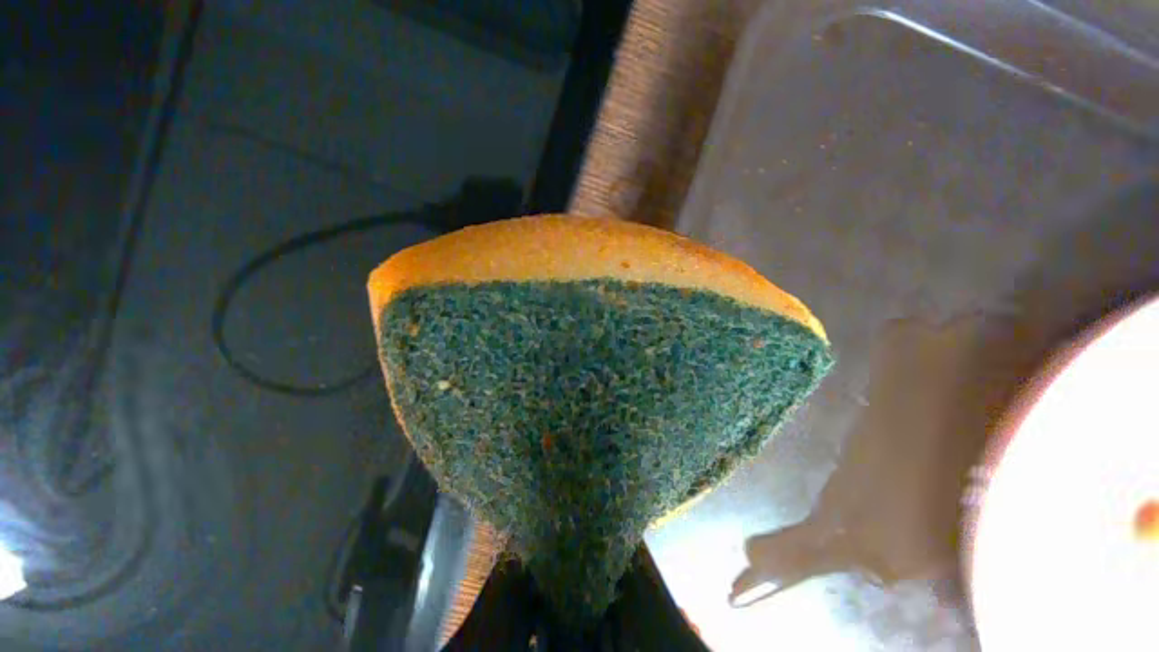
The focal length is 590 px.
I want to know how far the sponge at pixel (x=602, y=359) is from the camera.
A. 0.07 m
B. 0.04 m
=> A
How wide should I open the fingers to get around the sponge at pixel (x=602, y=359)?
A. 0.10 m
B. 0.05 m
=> B
